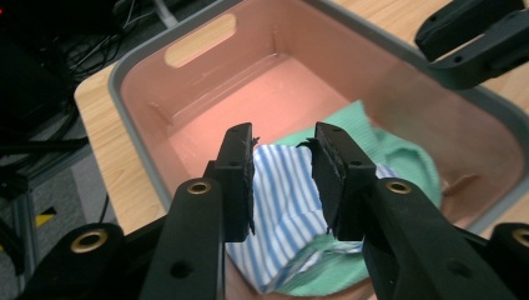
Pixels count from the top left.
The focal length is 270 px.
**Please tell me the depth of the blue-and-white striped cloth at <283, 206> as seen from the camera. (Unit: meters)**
0.204 meters

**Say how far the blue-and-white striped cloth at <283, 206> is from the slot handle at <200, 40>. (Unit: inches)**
7.3 inches

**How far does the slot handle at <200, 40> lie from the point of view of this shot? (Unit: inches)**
10.7 inches

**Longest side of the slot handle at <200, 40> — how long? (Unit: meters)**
0.086 meters

